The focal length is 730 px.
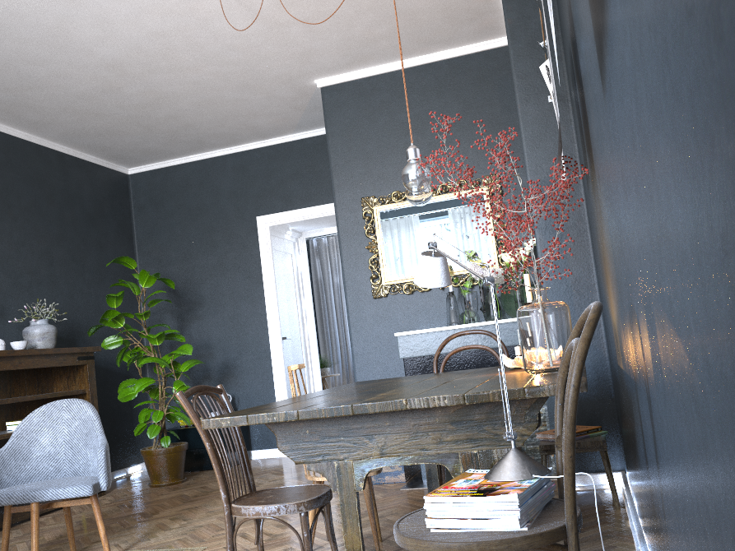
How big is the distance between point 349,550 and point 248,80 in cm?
412

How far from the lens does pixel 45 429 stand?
12.6 feet

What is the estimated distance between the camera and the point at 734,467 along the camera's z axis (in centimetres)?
70

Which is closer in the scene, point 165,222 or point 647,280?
point 647,280

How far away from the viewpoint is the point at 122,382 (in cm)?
626

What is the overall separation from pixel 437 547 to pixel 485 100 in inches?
169

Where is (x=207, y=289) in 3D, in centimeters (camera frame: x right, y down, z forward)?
(-156, 13, 712)

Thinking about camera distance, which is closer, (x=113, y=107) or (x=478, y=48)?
(x=478, y=48)

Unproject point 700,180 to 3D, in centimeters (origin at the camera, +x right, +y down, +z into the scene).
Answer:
(31, -9, 67)

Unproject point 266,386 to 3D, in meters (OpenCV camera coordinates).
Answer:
(-0.96, 1.05, 6.88)

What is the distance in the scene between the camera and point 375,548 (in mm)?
3209

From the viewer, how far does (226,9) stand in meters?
4.40

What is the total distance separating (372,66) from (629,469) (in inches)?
138

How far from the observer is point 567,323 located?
7.94 ft

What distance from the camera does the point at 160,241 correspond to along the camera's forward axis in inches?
288

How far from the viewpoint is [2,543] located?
358cm

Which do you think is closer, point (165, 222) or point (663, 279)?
point (663, 279)

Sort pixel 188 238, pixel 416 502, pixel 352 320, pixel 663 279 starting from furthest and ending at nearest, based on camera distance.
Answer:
1. pixel 188 238
2. pixel 352 320
3. pixel 416 502
4. pixel 663 279

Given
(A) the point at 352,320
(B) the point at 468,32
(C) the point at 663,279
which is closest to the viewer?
(C) the point at 663,279

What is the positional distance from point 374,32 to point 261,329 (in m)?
3.11

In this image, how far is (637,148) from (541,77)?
125 inches

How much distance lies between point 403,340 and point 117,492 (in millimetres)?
2790

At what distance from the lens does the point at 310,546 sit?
7.92ft
